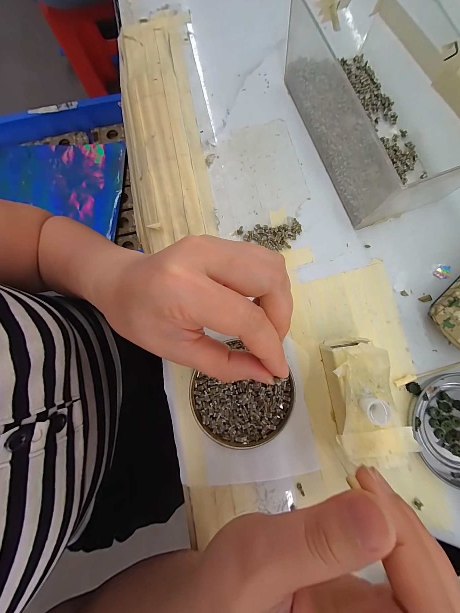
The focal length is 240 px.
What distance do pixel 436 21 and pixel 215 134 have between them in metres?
0.183

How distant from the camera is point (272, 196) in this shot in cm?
21.5

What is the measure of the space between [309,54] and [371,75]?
0.067 m

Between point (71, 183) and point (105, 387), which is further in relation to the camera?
point (71, 183)

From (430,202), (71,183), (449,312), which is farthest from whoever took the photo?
(71,183)

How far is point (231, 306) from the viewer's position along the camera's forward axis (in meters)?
0.112

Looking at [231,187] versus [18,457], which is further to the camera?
[231,187]

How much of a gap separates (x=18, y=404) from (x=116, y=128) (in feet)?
2.005

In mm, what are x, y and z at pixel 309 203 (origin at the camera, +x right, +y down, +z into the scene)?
(75, -96, 212)

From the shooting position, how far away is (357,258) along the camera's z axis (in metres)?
0.204

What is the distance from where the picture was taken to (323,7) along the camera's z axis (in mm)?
170

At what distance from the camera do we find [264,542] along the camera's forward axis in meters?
0.107

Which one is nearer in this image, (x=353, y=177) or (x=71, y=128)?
(x=353, y=177)

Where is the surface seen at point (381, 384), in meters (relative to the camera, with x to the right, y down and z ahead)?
(0.104, 0.052, 0.163)

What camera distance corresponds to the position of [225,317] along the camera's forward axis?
112mm

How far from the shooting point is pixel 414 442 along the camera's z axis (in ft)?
0.522

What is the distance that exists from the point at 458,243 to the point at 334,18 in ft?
0.717

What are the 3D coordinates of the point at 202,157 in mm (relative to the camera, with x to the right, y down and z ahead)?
(-25, -145, 226)

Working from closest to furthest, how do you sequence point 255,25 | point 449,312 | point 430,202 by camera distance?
point 449,312 < point 430,202 < point 255,25

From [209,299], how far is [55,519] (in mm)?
196

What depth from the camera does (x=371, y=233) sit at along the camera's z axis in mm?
203

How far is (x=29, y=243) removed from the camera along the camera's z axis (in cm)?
24.0

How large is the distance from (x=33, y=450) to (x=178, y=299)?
163 mm
